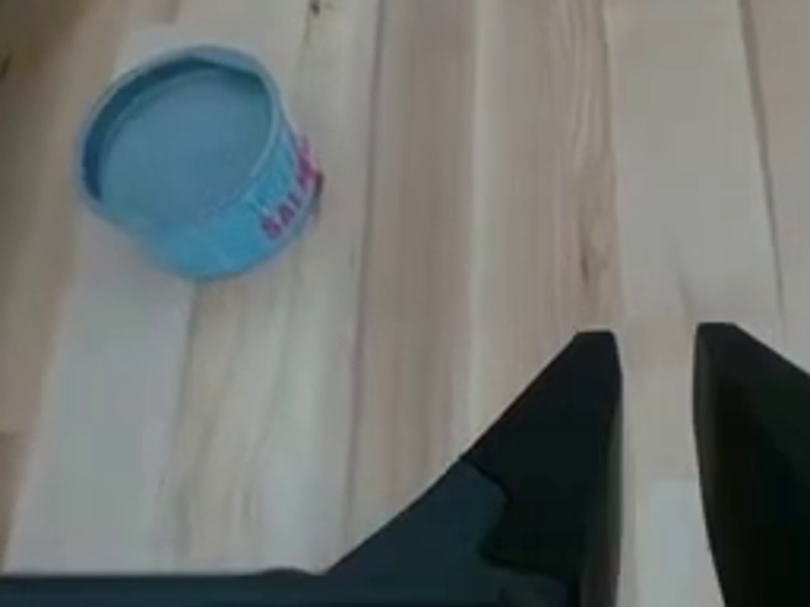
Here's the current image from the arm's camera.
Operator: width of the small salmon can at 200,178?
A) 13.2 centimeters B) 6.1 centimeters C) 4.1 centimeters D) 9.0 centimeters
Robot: B)
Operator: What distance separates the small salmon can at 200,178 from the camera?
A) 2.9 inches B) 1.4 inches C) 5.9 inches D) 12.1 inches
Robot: D)
